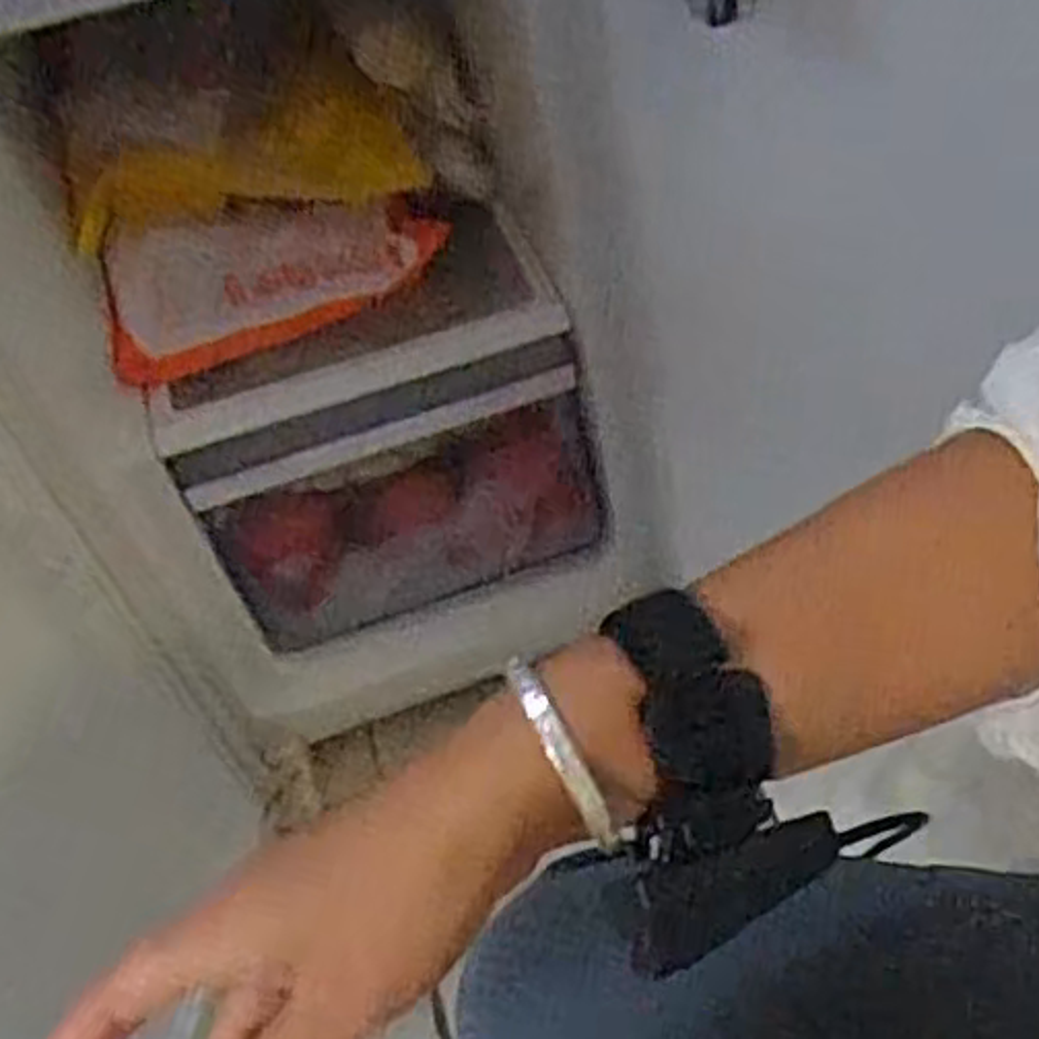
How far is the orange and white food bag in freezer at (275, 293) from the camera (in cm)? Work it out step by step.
Opposite edges: (106, 305), (446, 242)
Physical span ≈ 25.5 cm
Span in pixels = √((446 − 106)² + (305 − 242)²) = 346 px
Focal length ≈ 1180 px
Depth = focal length × physical span ÷ span in pixels = 1180 × 25.5 ÷ 346 = 87.0 cm
